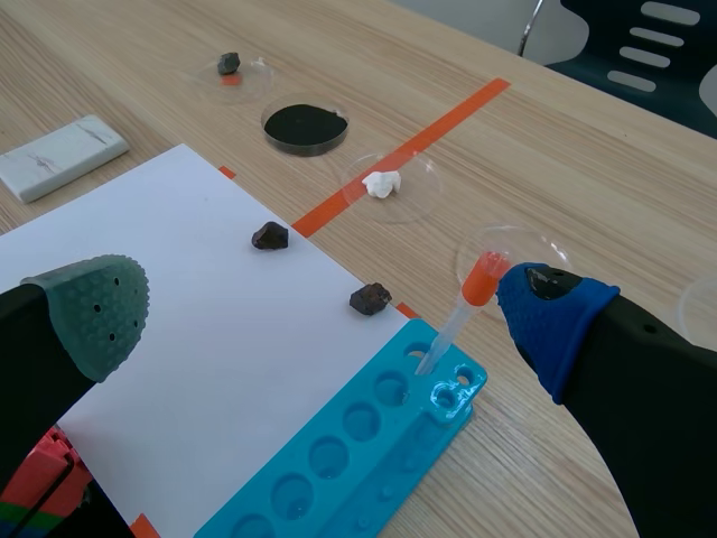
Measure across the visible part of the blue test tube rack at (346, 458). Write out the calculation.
Actual size ≈ 6.8 cm
Edge pixels: (308, 422), (396, 511)
Size in pixels = √((396 - 308)² + (511 - 422)²) = 125 px
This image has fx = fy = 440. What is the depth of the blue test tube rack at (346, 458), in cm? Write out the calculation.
Depth = focal length × actual size / size in pixels = 440 × 6.8 / 125 = 23.9 cm
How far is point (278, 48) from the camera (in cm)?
53.3
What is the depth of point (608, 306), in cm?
8.3
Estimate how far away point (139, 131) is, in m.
0.43
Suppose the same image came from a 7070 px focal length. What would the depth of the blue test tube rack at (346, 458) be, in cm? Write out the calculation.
Depth = focal length × actual size / size in pixels = 7070 × 6.8 / 125 = 384.6 cm
